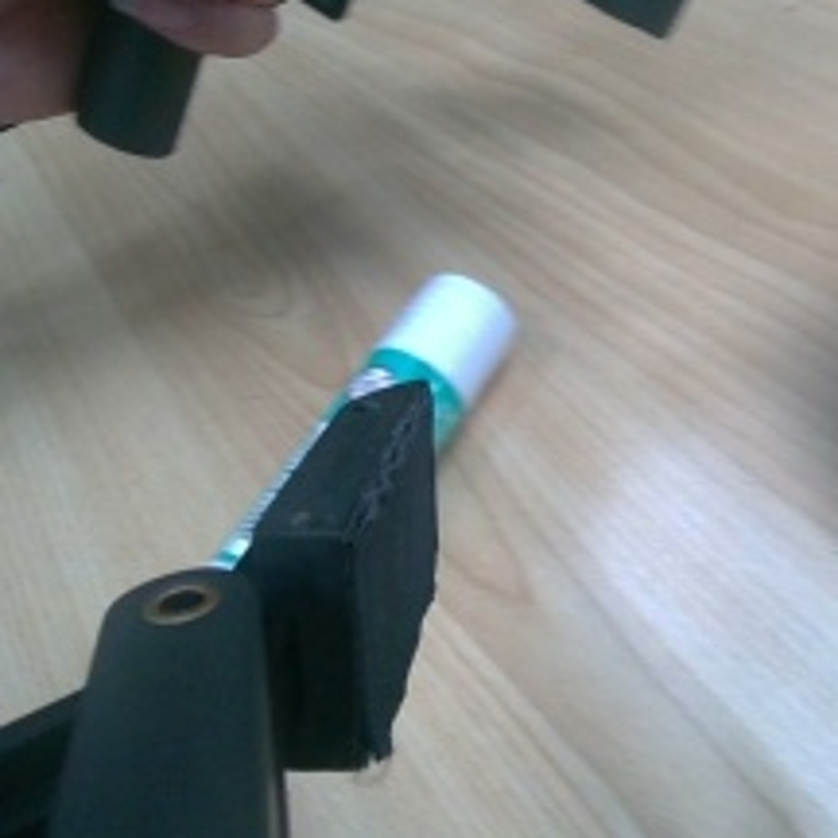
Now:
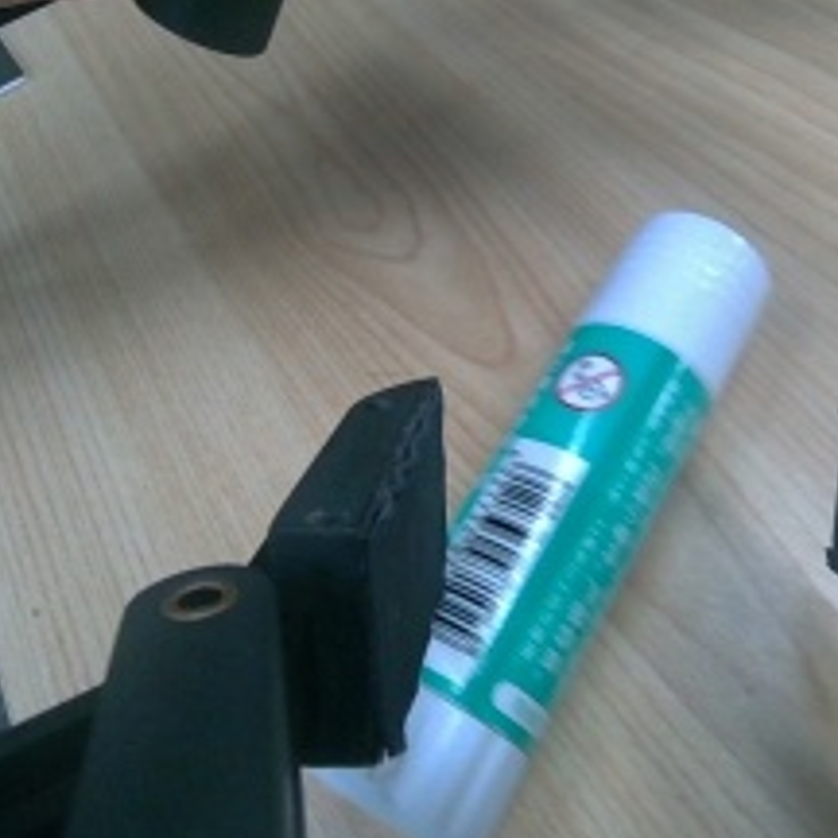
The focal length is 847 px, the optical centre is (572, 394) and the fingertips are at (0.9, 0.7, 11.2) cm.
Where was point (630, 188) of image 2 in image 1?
[446, 260]
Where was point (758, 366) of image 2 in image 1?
[511, 382]
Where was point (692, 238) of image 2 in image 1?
[455, 292]
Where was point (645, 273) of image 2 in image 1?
[423, 315]
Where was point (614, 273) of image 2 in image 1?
[402, 315]
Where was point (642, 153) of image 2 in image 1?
[458, 235]
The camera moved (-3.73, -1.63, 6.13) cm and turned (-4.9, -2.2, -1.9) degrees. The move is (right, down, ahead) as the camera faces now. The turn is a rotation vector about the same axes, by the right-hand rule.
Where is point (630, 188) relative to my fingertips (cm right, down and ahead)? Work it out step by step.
In image 1: (446, 260)
Lens distortion: small
Without the rotation = (446, 260) rotated by (4.9, 2.2, 1.9) degrees = (483, 182)
Shift in x = 483 - 630 = -147 px
Pixels from centre = 483 - 572 = -89 px
Depth = (focal length * move right - pixels from centre * move ahead) / shift = (847 * (-3.73) - (-89) * 6.13) / (-147) = (-3159.31 - (-545.57)) / (-147) = -2613.74 / (-147) = 17.8 cm
Right of the camera = (x - centre x) * depth / focal length = (630 - 572) * 17.8 / 847 = 1.2 cm
Down from the camera = (y - centre y) * depth / focal length = (188 - 394) * 17.8 / 847 = -4.3 cm
From the fingertips = (right, down, depth) - fingertips = (1.2, -4.3, 17.8) - (0.9, 0.7, 11.2) = (0.3, -5.0, 6.6) cm
Between the fingers? no
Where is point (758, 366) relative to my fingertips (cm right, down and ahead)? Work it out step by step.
In image 1: (511, 382)
Lens distortion: small
Without the rotation = (511, 382) rotated by (4.9, 2.2, 1.9) degrees = (545, 308)
Shift in x = 545 - 758 = -213 px
Pixels from centre = 545 - 572 = -27 px
Depth = (focal length * move right - pixels from centre * move ahead) / shift = (847 * (-3.73) - (-27) * 6.13) / (-213) = (-3159.31 - (-165.51)) / (-213) = -2993.8 / (-213) = 14.1 cm
Right of the camera = (x - centre x) * depth / focal length = (758 - 572) * 14.1 / 847 = 3.1 cm
Down from the camera = (y - centre y) * depth / focal length = (366 - 394) * 14.1 / 847 = -0.5 cm
From the fingertips = (right, down, depth) - fingertips = (3.1, -0.5, 14.1) - (0.9, 0.7, 11.2) = (2.2, -1.2, 2.9) cm
Between the fingers? no
